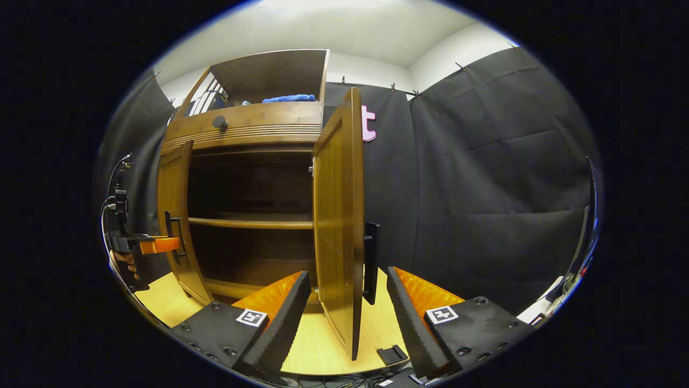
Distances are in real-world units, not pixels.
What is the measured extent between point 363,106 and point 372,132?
22.3 centimetres

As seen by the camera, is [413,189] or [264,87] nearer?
[264,87]

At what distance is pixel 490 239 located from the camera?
555mm

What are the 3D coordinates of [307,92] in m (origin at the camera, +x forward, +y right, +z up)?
(0.759, -0.206, 0.645)

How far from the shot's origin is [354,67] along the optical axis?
42.13 inches

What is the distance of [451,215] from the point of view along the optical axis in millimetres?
773

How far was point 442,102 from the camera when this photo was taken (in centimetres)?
78.1

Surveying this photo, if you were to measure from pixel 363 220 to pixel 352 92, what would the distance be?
0.156m

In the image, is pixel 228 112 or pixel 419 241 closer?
pixel 228 112

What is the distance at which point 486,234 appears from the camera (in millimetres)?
575

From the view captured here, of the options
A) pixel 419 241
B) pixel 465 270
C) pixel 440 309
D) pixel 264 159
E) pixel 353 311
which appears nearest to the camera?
pixel 440 309

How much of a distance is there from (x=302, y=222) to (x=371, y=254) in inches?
11.75

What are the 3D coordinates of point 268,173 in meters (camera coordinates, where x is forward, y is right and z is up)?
(0.705, -0.343, 0.124)

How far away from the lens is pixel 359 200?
0.160 meters

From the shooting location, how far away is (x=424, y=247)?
35.81 inches

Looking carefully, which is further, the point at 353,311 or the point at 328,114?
the point at 328,114

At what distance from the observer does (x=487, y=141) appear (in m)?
0.565

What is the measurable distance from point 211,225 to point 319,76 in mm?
817

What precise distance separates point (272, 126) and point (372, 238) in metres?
0.391

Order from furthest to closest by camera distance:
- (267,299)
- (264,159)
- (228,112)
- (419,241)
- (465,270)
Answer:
1. (419,241)
2. (465,270)
3. (264,159)
4. (228,112)
5. (267,299)

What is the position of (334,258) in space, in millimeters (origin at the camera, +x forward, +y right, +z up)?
(244, -17, -104)

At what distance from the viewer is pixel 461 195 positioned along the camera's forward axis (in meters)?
0.730

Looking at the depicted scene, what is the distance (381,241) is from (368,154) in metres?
0.582
